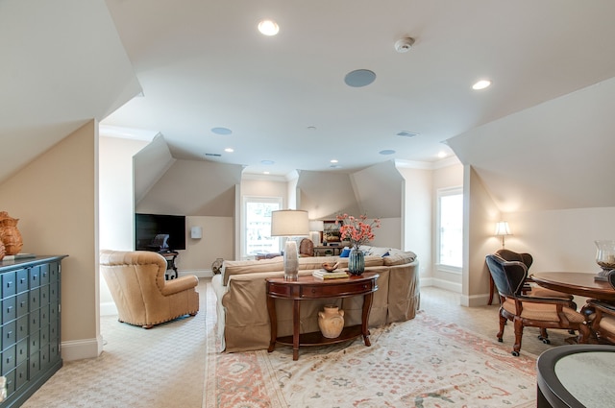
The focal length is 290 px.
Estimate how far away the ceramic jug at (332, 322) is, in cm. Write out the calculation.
Edge pixels: (331, 305), (331, 339)
Physical size ≈ 34.7 cm
Size in pixels = 339 − 305 = 34 px
Depth = focal length × physical size / size in pixels = 290 × 34.7 / 34 = 296.0 cm
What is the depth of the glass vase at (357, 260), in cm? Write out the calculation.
Edge pixels: (356, 246), (356, 275)
Physical size ≈ 32.2 cm
Size in pixels = 275 − 246 = 29 px
Depth = focal length × physical size / size in pixels = 290 × 32.2 / 29 = 322.0 cm
